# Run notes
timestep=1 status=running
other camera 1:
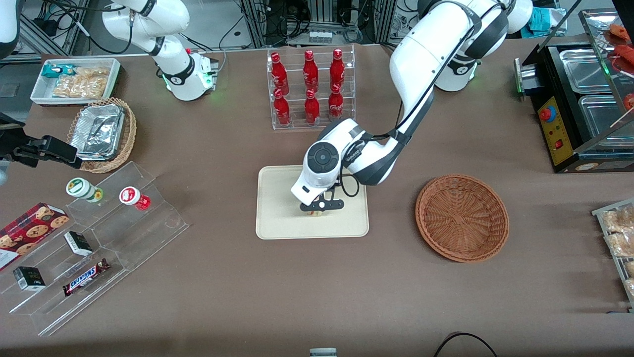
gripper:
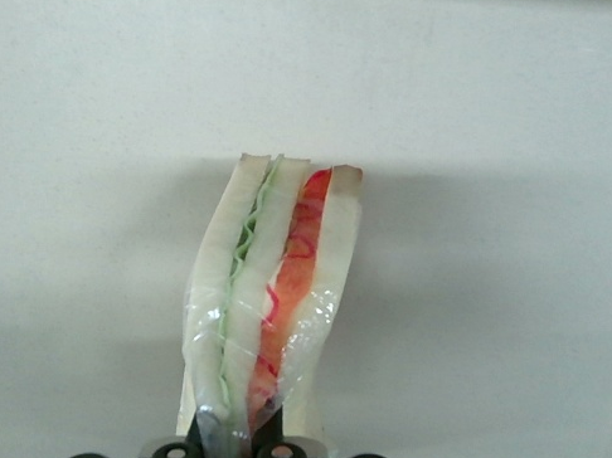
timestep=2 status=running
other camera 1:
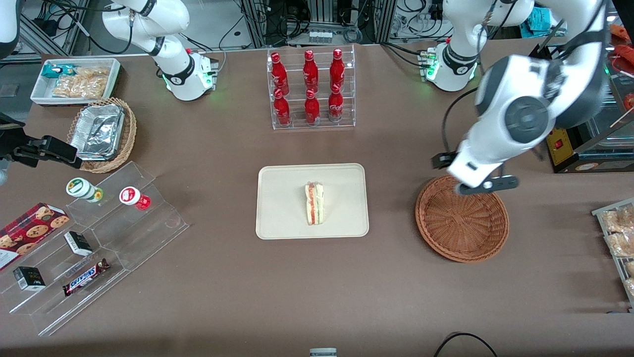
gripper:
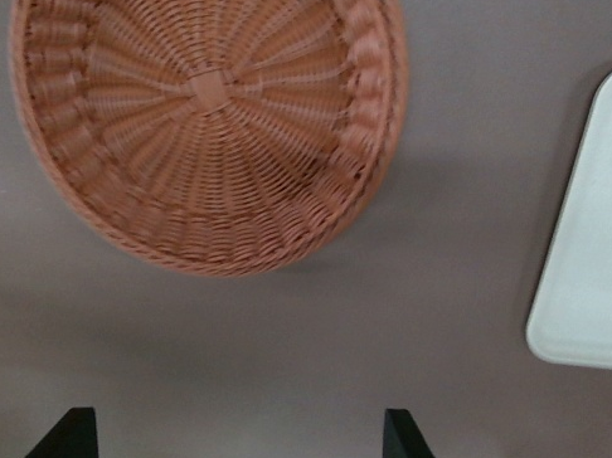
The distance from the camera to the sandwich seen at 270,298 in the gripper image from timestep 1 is 0.136m.
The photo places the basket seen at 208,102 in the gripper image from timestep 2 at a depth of 0.408m.
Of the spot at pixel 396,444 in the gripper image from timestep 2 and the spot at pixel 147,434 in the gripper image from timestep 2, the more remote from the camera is the spot at pixel 147,434 in the gripper image from timestep 2.
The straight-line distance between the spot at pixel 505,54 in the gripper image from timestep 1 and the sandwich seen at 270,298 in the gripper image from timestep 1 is 0.145m.
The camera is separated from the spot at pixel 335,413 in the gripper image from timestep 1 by 0.243m.
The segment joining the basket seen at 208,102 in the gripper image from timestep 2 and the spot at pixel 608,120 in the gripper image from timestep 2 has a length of 0.319m.
